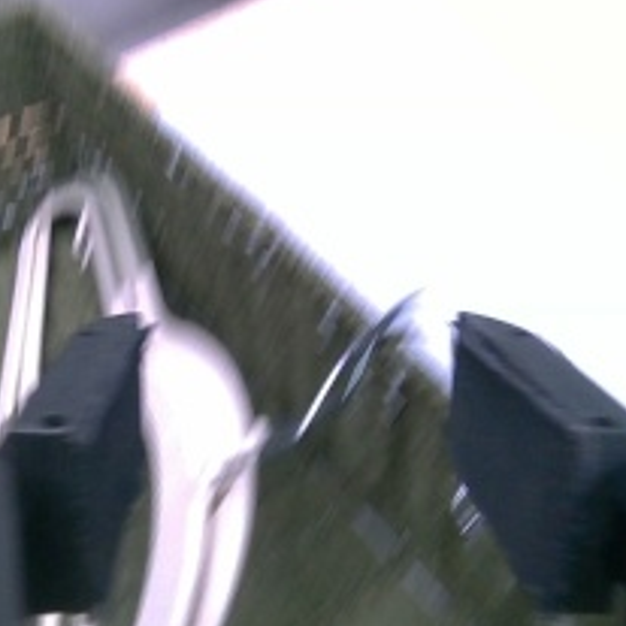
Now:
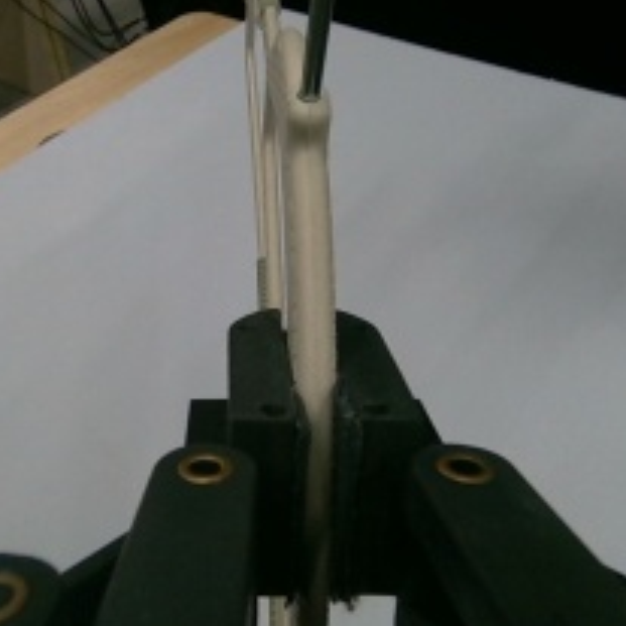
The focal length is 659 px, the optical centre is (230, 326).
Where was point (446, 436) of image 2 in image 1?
out of view
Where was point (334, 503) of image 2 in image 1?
on the gripper
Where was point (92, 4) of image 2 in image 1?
out of view
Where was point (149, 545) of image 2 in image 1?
on the gripper
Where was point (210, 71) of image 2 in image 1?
out of view
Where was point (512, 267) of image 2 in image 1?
out of view
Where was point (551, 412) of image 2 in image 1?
out of view
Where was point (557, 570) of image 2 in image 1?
on the gripper
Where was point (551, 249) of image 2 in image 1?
out of view
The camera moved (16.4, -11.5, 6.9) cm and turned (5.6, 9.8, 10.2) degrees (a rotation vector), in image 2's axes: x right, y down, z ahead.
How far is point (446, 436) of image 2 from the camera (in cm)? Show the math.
Match in image 1: out of view, so can't triangulate
Estimated depth ≈ 29.8 cm
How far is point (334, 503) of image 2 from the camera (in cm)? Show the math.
Match in image 1: it moves with the camera, so can't triangulate
Estimated depth ≈ 8.2 cm
